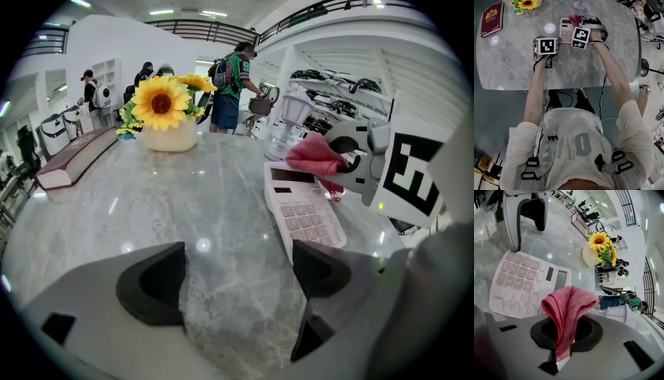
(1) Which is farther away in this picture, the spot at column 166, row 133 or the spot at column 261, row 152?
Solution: The spot at column 261, row 152.
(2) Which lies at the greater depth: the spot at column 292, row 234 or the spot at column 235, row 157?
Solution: The spot at column 235, row 157 is farther.
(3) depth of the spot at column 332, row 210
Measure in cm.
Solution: Depth: 15.4 cm.
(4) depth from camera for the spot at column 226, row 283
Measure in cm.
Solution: About 8.1 cm from the camera.
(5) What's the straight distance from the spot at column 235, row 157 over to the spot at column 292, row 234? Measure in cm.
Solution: 19.9 cm
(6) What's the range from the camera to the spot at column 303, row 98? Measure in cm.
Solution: Estimated at 18.1 cm.
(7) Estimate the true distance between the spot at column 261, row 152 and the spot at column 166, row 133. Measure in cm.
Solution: Around 24.7 cm.
